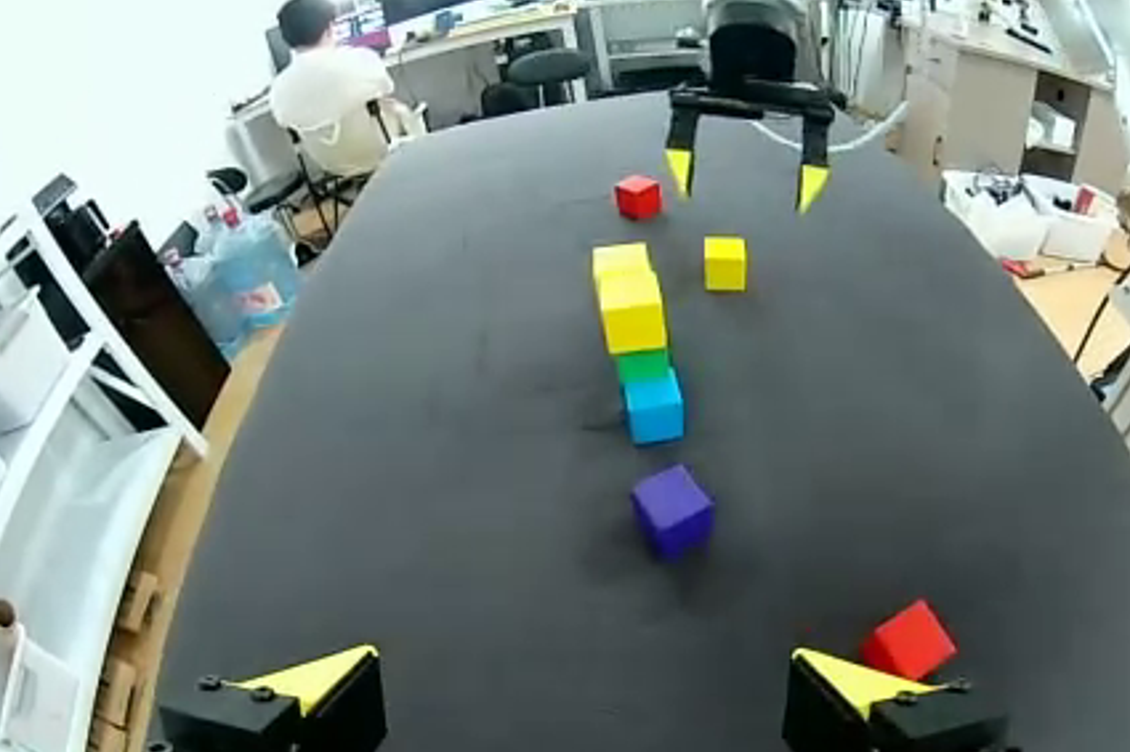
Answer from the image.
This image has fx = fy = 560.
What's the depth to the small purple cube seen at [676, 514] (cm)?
About 26.4 cm.
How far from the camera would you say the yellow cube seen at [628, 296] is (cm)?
Roughly 27.6 cm from the viewpoint.
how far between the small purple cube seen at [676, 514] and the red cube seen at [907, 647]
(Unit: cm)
Around 12.7 cm.
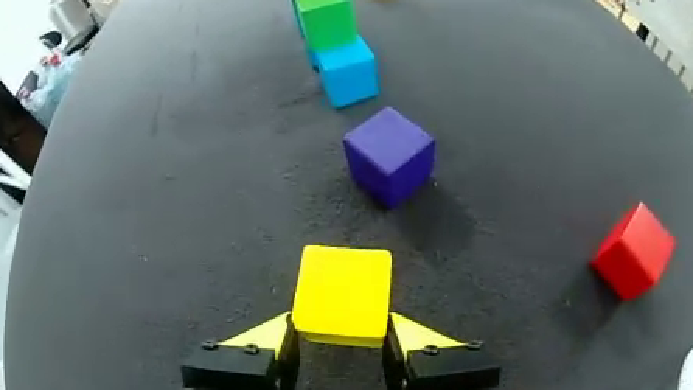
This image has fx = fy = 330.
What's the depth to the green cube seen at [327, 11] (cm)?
About 16.4 cm.
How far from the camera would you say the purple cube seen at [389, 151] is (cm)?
Roughly 14.2 cm from the viewpoint.
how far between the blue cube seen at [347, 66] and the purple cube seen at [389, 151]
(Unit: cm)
Around 6.7 cm.
